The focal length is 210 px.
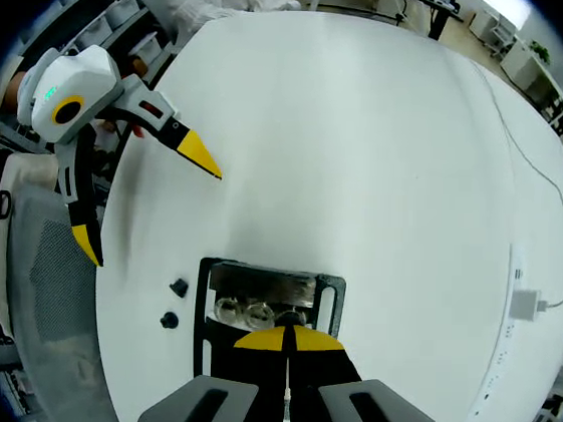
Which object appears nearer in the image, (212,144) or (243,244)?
(243,244)

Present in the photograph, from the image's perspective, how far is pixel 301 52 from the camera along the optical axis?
0.258 metres

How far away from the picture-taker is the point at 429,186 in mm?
192

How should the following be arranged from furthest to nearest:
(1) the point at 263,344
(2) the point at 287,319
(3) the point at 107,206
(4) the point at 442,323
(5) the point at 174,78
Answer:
(5) the point at 174,78 → (3) the point at 107,206 → (4) the point at 442,323 → (2) the point at 287,319 → (1) the point at 263,344

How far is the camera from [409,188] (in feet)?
0.636

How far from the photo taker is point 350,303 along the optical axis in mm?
174

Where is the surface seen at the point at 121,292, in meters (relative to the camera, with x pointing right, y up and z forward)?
(-0.200, -0.097, 0.195)

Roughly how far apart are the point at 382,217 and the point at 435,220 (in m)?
0.065

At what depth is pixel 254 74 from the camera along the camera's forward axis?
0.824 feet

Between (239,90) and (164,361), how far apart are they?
0.348 metres

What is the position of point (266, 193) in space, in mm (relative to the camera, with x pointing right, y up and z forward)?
(-15, 17, 206)

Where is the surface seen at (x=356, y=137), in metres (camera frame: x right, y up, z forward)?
(0.081, 0.081, 0.213)

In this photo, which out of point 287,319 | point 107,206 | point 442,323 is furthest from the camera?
point 107,206

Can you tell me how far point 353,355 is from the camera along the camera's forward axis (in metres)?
0.160

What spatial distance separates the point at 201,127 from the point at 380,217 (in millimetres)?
227

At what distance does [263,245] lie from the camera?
19.4 cm

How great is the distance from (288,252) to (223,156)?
12.3 cm

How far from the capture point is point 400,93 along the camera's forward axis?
0.226m

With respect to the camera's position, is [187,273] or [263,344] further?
[187,273]

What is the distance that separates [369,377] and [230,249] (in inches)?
7.66

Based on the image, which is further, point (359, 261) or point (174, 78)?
point (174, 78)

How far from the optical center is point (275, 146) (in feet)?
0.714

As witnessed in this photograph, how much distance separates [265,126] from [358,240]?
0.511 feet
